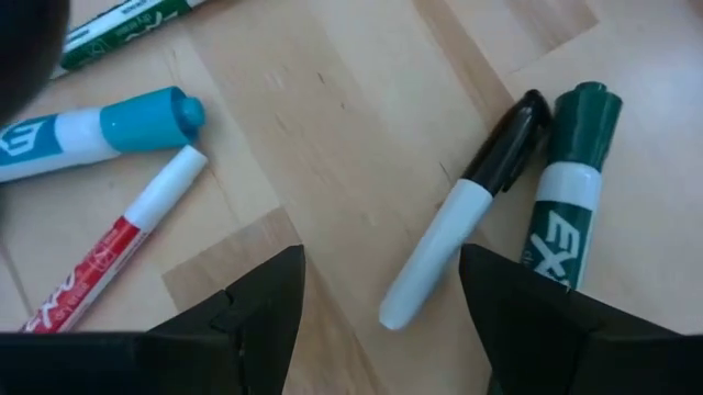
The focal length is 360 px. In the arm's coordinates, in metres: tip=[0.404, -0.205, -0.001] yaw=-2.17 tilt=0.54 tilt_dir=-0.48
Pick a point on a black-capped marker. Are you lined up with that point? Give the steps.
Black-capped marker: pixel (461, 209)
Spot straight below the gripper: (386, 263)
Gap right in the image ~ 0.024 m
Gap up in the image ~ 0.016 m
Image right, in the arm's axes = (cos(yaw), sin(yaw)) = (cos(-2.17), sin(-2.17)) = (-0.564, -0.826)
Image up, in the arm's axes = (-sin(yaw), cos(yaw)) = (0.826, -0.564)
Move = gap right * image right + gap up * image up = 0.024 * (-0.564, -0.826) + 0.016 * (0.826, -0.564) = (0.000, -0.029) m
Goal = tip + move = (0.404, -0.205) + (0.000, -0.029) = (0.404, -0.234) m
Length of the move = sqrt(0.000**2 + (-0.029)**2) = 0.029 m
Lined up (within 0.02 m)? 0.029 >= 0.02, so no
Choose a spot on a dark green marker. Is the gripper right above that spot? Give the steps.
Dark green marker: pixel (566, 188)
Spot straight below the gripper: (386, 263)
Gap right in the image ~ 0.053 m
Gap up in the image ~ 0.022 m
Image right, in the arm's axes = (cos(yaw), sin(yaw)) = (cos(-2.17), sin(-2.17)) = (-0.564, -0.826)
Image up, in the arm's axes = (-sin(yaw), cos(yaw)) = (0.826, -0.564)
Move = gap right * image right + gap up * image up = 0.053 * (-0.564, -0.826) + 0.022 * (0.826, -0.564) = (-0.012, -0.056) m
Goal = tip + move = (0.404, -0.205) + (-0.012, -0.056) = (0.392, -0.261) m
Length of the move = sqrt((-0.012)**2 + (-0.056)**2) = 0.057 m
Lined up (within 0.02 m)? 0.057 >= 0.02, so no
